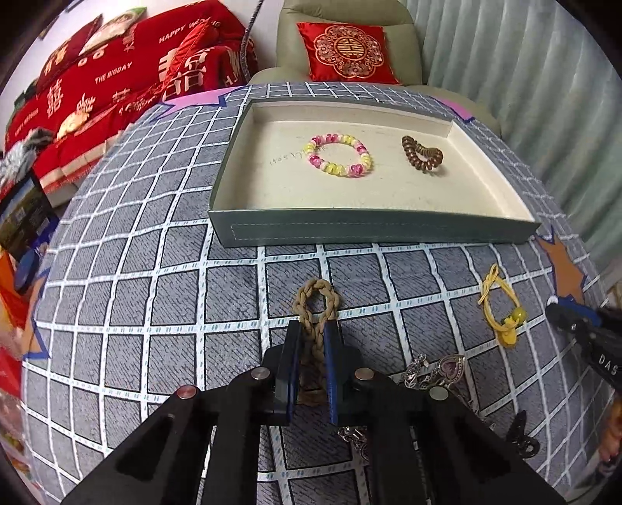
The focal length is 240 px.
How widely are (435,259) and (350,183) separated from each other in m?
0.094

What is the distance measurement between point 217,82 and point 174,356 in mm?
894

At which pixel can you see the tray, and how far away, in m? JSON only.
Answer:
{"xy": [373, 227], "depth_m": 0.149}

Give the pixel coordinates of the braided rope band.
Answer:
[316, 306]

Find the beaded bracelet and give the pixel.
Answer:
[342,155]

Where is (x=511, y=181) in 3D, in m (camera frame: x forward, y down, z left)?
(0.193, -0.097, -0.226)

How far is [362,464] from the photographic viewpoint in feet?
0.297

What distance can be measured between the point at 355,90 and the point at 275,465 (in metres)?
0.549

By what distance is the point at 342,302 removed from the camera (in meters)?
0.141

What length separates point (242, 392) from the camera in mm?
68

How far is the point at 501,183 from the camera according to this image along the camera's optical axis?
20.5 centimetres

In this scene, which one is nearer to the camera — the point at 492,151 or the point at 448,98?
the point at 492,151

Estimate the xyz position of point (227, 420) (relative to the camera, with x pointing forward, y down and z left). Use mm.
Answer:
(55, 44, 25)

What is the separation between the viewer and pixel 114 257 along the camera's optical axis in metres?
0.147

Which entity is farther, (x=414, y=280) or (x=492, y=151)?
(x=492, y=151)

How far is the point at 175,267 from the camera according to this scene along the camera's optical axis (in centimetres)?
14.6

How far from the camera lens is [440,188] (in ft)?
0.677

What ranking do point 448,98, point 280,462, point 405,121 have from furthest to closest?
point 448,98 → point 405,121 → point 280,462

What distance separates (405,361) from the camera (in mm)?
122

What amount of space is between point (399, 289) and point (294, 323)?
0.073m
